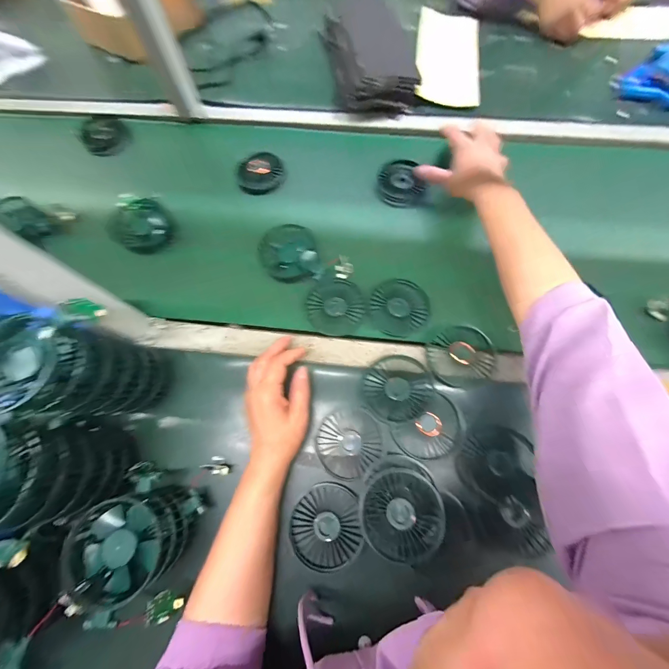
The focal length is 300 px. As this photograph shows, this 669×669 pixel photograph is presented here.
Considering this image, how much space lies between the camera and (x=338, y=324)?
0.427 metres

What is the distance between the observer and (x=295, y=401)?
0.352 m

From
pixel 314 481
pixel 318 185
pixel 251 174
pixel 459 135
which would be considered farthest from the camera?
pixel 318 185

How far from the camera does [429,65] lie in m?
0.560

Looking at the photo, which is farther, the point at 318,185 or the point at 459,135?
the point at 318,185

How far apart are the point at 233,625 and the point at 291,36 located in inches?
37.60

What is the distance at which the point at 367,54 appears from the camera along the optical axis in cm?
56.3

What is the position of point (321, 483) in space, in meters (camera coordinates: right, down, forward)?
(-0.015, 0.181, 0.361)

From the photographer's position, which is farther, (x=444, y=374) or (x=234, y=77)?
(x=234, y=77)

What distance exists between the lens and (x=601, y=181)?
796 millimetres

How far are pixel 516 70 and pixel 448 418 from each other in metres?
0.677

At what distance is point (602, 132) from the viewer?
514 mm

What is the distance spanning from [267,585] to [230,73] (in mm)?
862

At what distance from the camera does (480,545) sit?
0.322 m

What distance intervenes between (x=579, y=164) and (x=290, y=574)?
3.733ft

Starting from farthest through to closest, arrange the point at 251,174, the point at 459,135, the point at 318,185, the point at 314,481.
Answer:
the point at 318,185, the point at 251,174, the point at 459,135, the point at 314,481

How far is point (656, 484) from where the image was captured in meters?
0.192

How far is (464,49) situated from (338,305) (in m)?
0.595

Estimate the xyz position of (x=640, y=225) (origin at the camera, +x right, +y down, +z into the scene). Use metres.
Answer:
(0.788, -0.279, 0.769)

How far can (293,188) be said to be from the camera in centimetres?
60.7

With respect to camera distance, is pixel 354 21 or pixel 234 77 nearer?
pixel 354 21

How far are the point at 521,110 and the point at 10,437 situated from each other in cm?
91.6

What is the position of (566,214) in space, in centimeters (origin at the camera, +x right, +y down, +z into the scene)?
(71.6, -37.1, 92.1)
